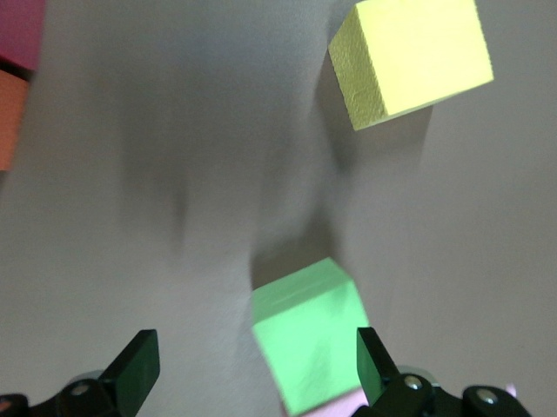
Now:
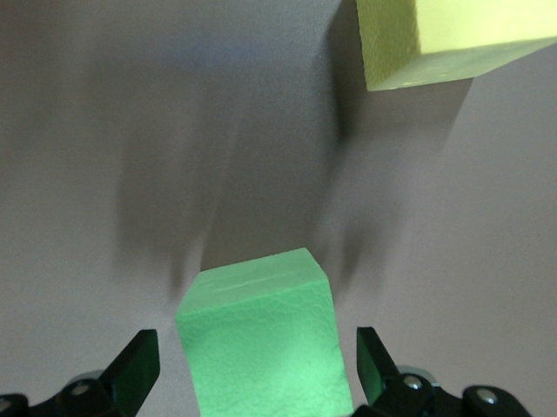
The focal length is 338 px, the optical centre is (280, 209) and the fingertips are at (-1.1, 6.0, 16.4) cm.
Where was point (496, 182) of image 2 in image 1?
[465, 180]
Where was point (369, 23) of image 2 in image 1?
[346, 83]
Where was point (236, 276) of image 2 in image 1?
[283, 290]
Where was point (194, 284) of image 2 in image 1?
[253, 301]
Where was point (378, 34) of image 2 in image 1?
[355, 92]
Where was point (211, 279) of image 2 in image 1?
[265, 294]
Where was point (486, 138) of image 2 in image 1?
[452, 148]
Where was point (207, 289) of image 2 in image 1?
[265, 304]
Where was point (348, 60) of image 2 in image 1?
[335, 109]
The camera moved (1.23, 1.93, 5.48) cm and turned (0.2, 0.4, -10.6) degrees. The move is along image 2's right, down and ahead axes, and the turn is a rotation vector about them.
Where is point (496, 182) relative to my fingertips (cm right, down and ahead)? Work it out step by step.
Match in image 1: (465, 180)
Lens distortion: small
Without the rotation = (465, 180) rotated by (-0.2, -0.4, 10.6) degrees = (464, 215)
Disparity in y = 215 - 182 = 33 px
Pixels from centre = 215 - 209 = 6 px
Depth = (focal length · move down - pixels from centre · move ahead) / disparity = (338 · 1.93 - 6 · 5.48) / 33 = (652.34 - 32.88) / 33 = 619.46 / 33 = 18.8 cm
Right of the camera ≈ 12.2 cm
Down from the camera ≈ -1.6 cm
Offset = (right, down, depth) - fingertips = (12.2, -1.6, 18.8) - (-1.1, 6.0, 16.4) = (13.3, -7.6, 2.4) cm
Between the fingers? no
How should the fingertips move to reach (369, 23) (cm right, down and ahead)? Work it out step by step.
Match in image 1: (346, 83)
Lens distortion: small
Without the rotation = (346, 83) rotated by (-0.2, -0.4, 10.6) degrees = (365, 99)
Disparity in y = 99 - 23 = 76 px
Pixels from centre = 99 - 209 = -110 px
Depth = (focal length · move down - pixels from centre · move ahead) / disparity = (338 · 1.93 - (-110) · 5.48) / 76 = (652.34 - (-602.8)) / 76 = 1255.14 / 76 = 16.5 cm
Right of the camera ≈ 4.4 cm
Down from the camera ≈ -9.2 cm
Offset = (right, down, depth) - fingertips = (4.4, -9.2, 16.5) - (-1.1, 6.0, 16.4) = (5.5, -15.2, 0.1) cm
Between the fingers? no
